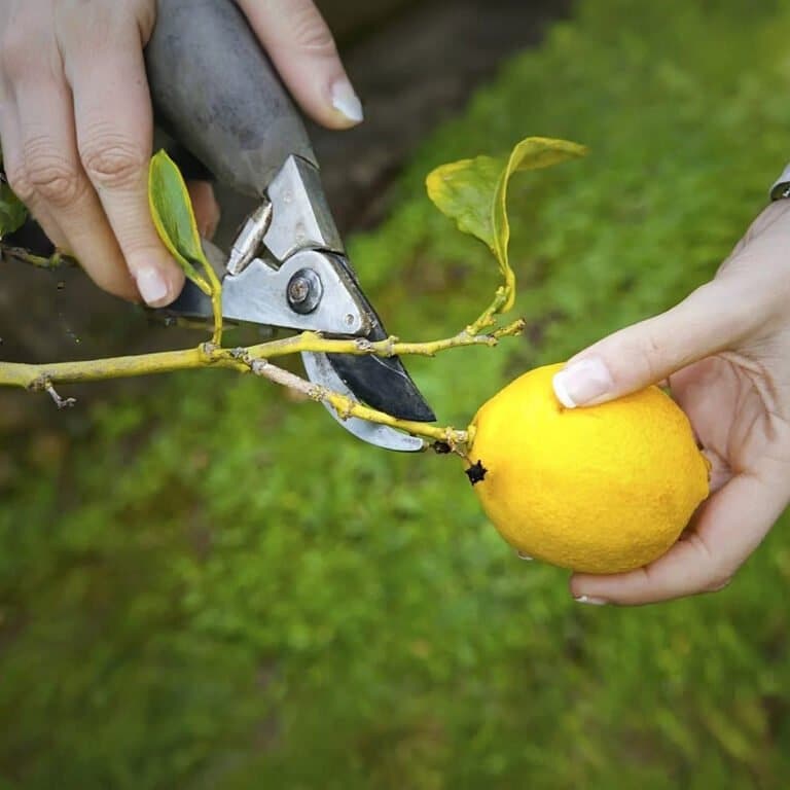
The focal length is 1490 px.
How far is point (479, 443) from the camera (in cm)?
47.3
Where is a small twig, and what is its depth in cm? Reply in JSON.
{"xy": [352, 405], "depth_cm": 45.1}
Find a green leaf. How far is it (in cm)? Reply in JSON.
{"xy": [490, 194], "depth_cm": 48.1}
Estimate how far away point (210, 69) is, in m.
0.526
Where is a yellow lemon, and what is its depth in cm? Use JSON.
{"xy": [586, 474], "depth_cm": 45.9}
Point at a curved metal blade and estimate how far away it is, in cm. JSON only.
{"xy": [353, 423], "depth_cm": 49.3}
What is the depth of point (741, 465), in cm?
54.9
